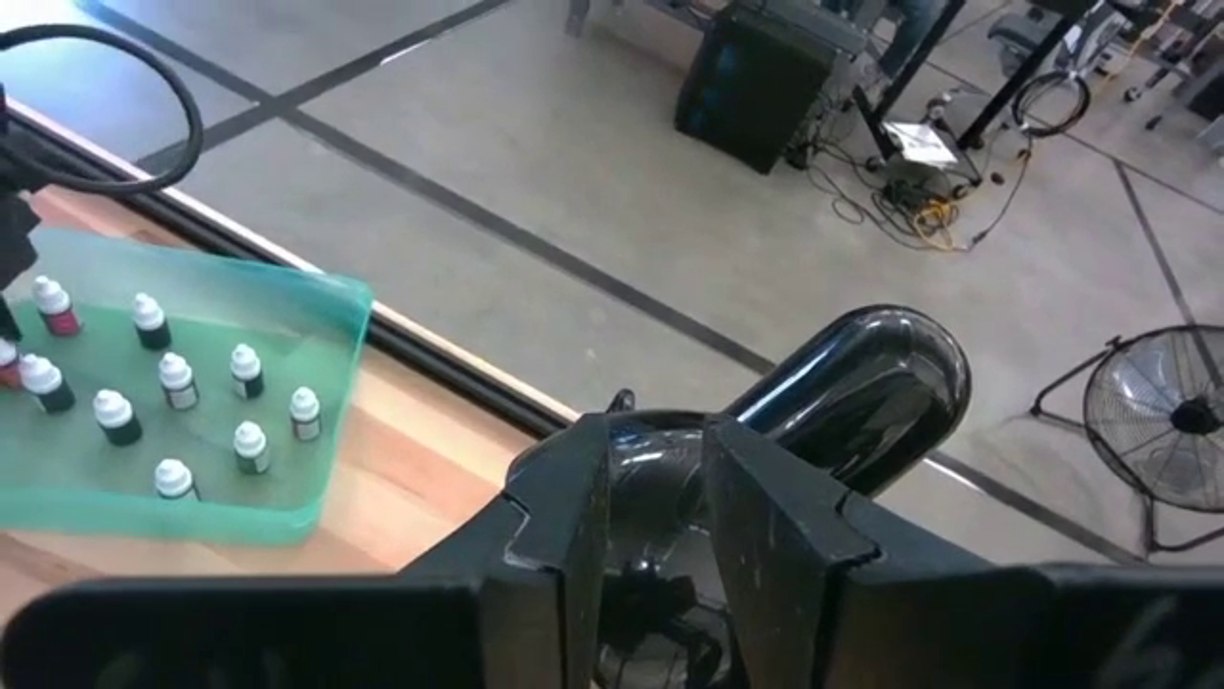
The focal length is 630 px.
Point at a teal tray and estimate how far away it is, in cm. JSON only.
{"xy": [73, 479], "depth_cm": 38.1}
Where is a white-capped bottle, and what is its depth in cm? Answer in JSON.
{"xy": [176, 376], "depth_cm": 40.6}
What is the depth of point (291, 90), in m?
2.061
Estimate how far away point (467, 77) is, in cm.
242.6
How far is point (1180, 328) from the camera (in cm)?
184.4
